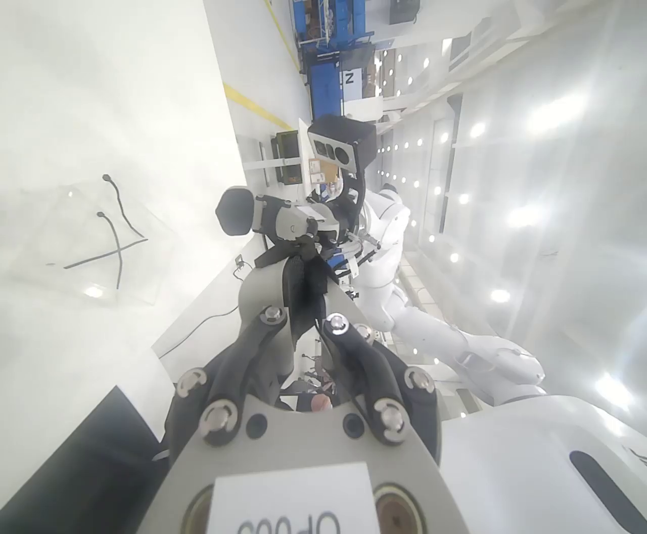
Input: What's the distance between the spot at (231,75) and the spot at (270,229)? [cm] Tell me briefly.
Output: Going straight from the spot at (231,75) to the spot at (270,229) covers 229.6 cm.
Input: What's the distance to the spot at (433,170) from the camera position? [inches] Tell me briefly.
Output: The spot at (433,170) appears at a camera distance of 222.6 in.
